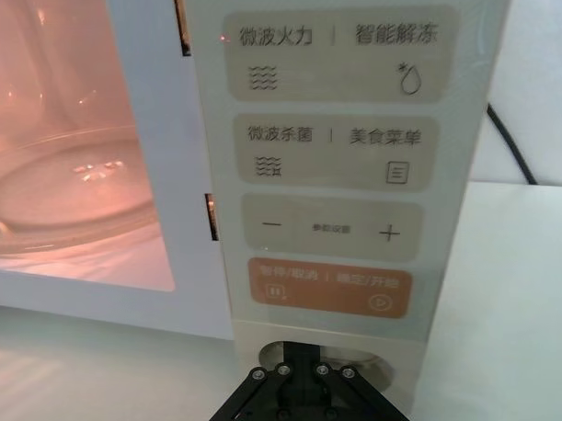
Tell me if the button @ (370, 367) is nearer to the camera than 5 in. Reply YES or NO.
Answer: NO.
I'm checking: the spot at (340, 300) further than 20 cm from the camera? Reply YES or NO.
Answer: NO.
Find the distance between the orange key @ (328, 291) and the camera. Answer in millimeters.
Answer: 135 mm.
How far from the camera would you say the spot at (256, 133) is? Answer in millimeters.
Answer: 109 mm.
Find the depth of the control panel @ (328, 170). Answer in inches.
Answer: 4.3 in.
